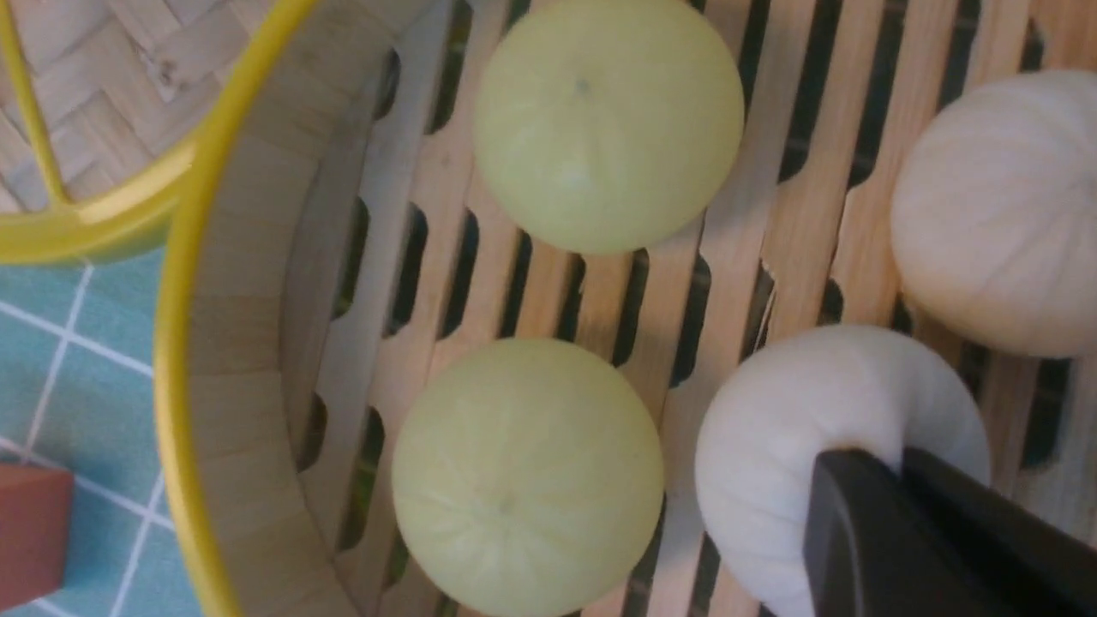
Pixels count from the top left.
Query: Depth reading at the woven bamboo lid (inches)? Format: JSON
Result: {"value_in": 8.4}
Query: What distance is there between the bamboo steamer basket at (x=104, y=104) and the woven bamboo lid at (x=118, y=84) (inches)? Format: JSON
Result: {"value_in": 0.3}
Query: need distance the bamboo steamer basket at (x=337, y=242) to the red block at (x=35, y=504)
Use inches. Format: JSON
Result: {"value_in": 5.0}
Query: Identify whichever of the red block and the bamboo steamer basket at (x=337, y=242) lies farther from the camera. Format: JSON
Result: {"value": "red block"}
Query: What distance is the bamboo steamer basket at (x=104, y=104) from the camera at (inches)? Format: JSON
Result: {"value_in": 8.5}
